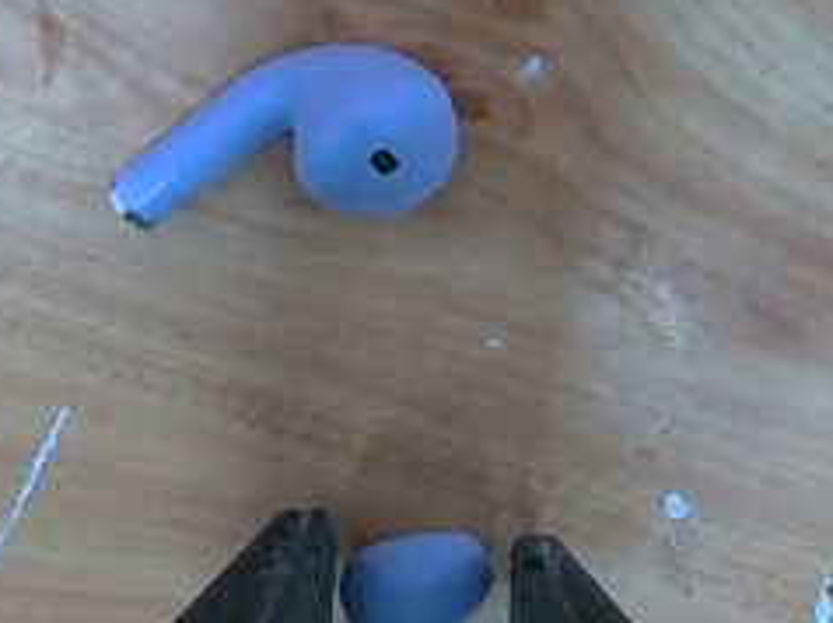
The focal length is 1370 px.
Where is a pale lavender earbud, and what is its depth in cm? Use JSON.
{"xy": [369, 113], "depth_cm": 12.0}
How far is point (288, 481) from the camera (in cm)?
14.8
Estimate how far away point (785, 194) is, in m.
0.138
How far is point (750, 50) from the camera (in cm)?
13.2
